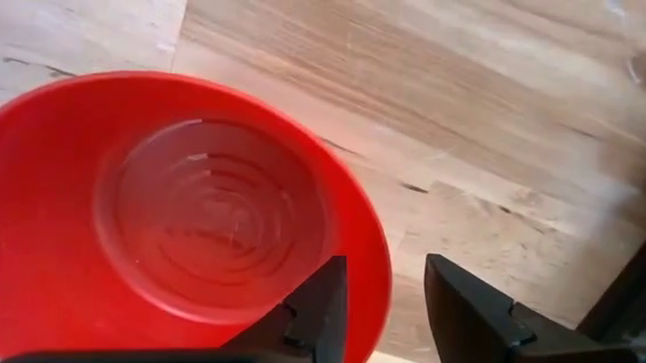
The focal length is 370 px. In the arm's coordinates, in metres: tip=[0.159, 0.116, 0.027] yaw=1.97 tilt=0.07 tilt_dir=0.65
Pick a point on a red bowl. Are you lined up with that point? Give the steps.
Red bowl: pixel (171, 204)
Going straight down, the gripper lands at: (384, 245)
Offset right in the picture ≈ -0.080 m
Offset up in the picture ≈ 0.004 m
Picture right, in the arm's axes = (cos(yaw), sin(yaw)) = (cos(1.97), sin(1.97)) = (-0.389, 0.921)
Picture up, in the arm's axes = (-sin(yaw), cos(yaw)) = (-0.921, -0.389)
Move = offset right · picture right + offset up · picture up = -0.080 · (-0.389, 0.921) + 0.004 · (-0.921, -0.389) = (0.027, -0.075) m
Target = tip + move = (0.159, 0.116) + (0.027, -0.075) = (0.186, 0.041) m
Length of the move = √(0.027² + (-0.075)²) = 0.080 m
Lined up (within 0.02 m)? 0.080 ≥ 0.02, so no
